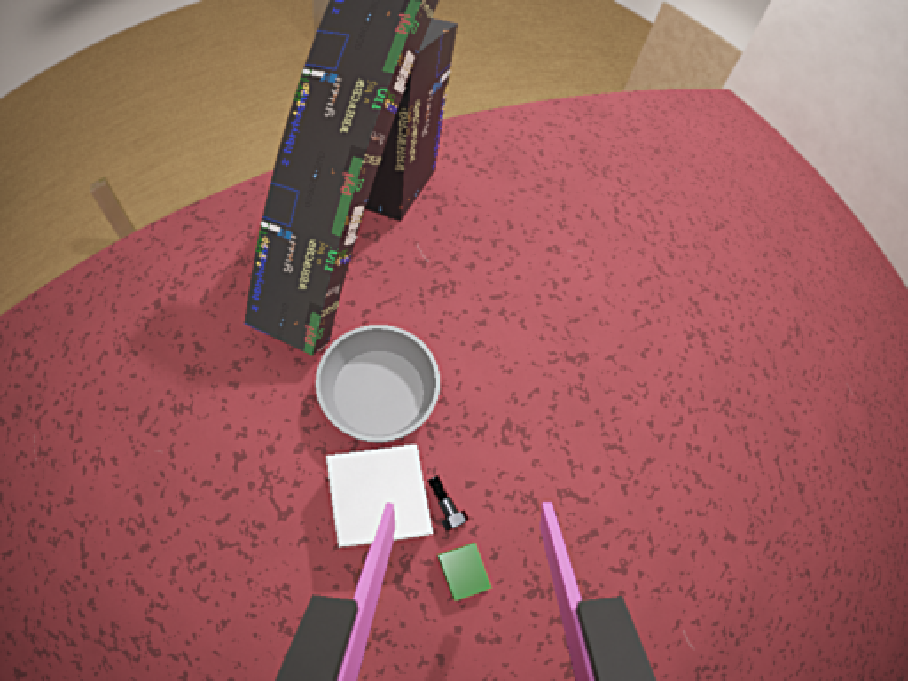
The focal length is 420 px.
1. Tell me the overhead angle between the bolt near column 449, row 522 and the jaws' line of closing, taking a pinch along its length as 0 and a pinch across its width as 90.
61 degrees
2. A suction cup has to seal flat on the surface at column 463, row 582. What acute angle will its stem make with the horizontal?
90 degrees
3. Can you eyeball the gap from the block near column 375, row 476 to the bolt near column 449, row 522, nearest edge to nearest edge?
0.004 m
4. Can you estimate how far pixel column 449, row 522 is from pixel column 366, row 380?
0.094 m
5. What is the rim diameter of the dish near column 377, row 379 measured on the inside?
0.064 m
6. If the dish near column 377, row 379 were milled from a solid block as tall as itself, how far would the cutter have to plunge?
0.018 m
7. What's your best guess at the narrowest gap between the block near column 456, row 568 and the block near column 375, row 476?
0.012 m
